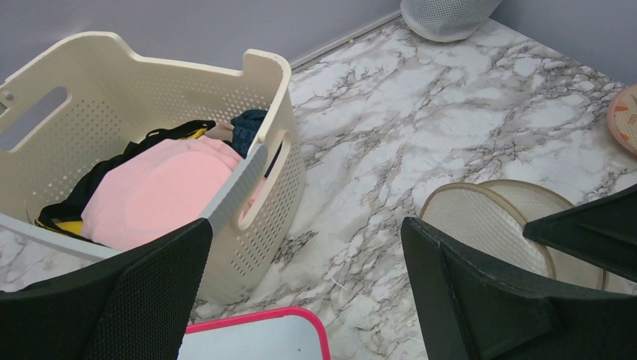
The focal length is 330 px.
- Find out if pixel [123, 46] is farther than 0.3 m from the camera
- yes
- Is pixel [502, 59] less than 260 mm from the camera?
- no
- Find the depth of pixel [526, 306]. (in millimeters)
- Roughly 60 mm from the viewpoint.
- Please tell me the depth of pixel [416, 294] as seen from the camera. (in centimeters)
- Around 13 cm.
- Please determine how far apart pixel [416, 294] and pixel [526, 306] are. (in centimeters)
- Just about 7 cm.
